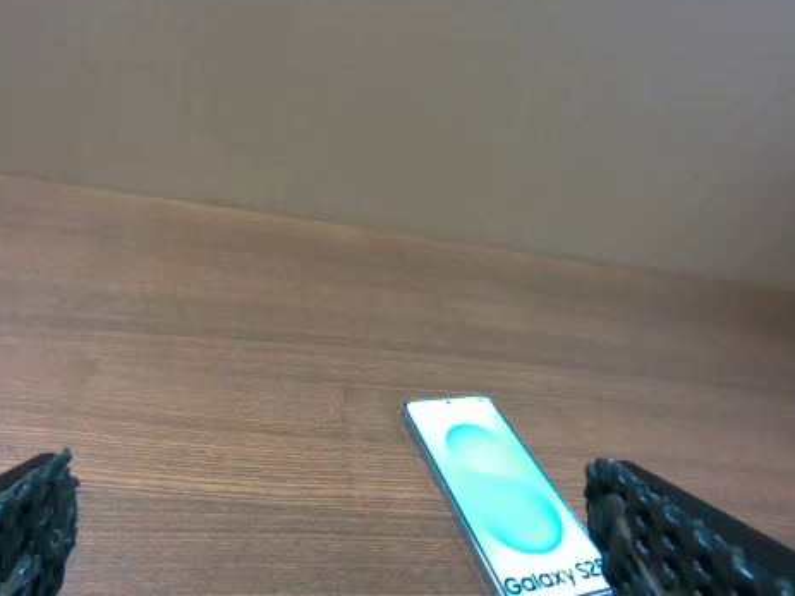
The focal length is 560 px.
Is the gripper currently to the right of the phone at (534, 550), so that it must move left? nope
What's the approach distance from the fingertips to the phone at (534, 550)? (Unit: mm) 131
